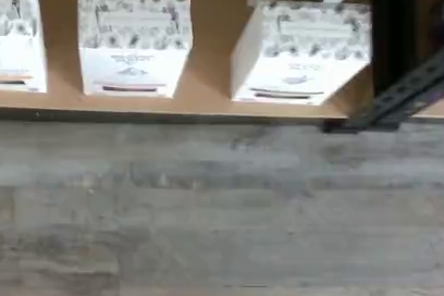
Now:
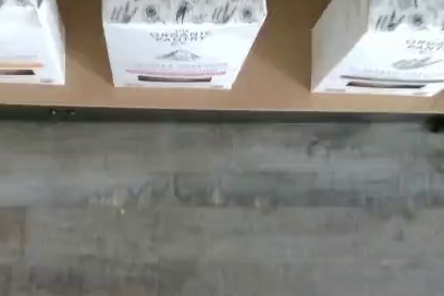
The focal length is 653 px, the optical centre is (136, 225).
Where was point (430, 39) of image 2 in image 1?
[304, 63]
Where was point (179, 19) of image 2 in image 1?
[131, 45]
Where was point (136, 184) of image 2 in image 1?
[101, 170]
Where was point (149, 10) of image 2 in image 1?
[111, 39]
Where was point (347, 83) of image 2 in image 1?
[255, 94]
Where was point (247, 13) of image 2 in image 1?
[178, 43]
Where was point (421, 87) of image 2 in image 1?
[308, 98]
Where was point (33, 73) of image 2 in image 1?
[23, 83]
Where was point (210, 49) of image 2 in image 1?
[154, 67]
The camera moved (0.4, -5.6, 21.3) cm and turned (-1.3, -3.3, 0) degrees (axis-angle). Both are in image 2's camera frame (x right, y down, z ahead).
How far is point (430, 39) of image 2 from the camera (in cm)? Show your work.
Same point in image 1: (304, 63)
Lens distortion: small
With the camera's turn undone = (304, 63) rotated by (1.3, 3.3, 0) degrees = (346, 44)
Parallax in x = 346 - 430 = -84 px
Pixels from centre = 346 - 136 = 210 px
Depth = (focal length * move right - pixels from centre * move ahead) / parallax = (653 * 0.4 - 210 * 21.3) / (-84) = (261.2 - 4473) / (-84) = -4211.8 / (-84) = 50.1 cm
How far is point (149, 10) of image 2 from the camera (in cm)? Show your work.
Same point in image 1: (111, 39)
Lens distortion: small
With the camera's turn undone = (111, 39) rotated by (1.3, 3.3, 0) degrees = (149, 23)
Parallax in y = 23 - 10 = 13 px
Pixels from centre = 23 - 225 = -202 px
Depth = (focal length * move down - pixels from centre * move ahead) / parallax = (653 * (-5.6) - (-202) * 21.3) / 13 = (-3656.8 - (-4302.6)) / 13 = 645.8 / 13 = 49.7 cm
